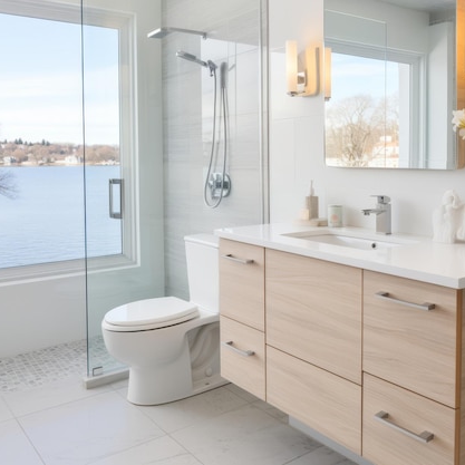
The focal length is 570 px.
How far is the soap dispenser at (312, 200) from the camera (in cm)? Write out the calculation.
Endpoints: (311, 180), (312, 220)
Physical size ≈ 18.0 cm
Apparent size = √((312 − 311)² + (220 − 180)²) = 40 px
Distance from the camera = focal length × physical size / apparent size = 570 × 18.0 / 40 = 256.5 cm
